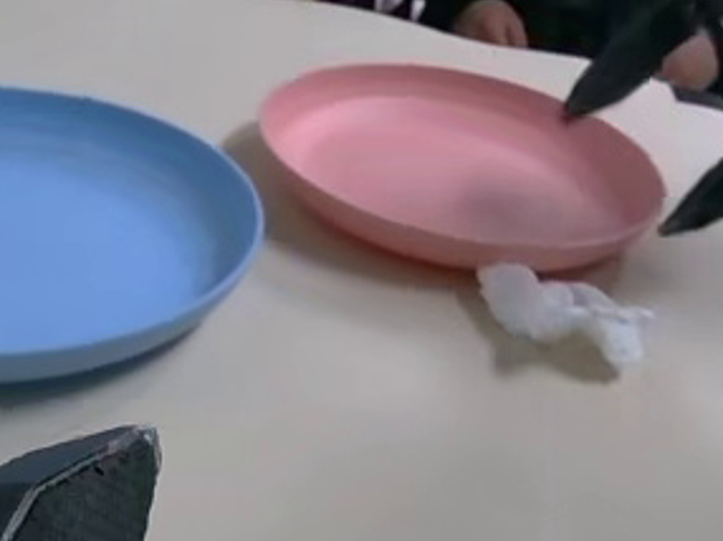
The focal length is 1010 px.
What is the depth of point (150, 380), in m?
0.31
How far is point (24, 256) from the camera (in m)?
0.34
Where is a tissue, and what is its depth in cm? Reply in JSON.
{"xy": [539, 309], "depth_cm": 36.4}
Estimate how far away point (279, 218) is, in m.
0.41
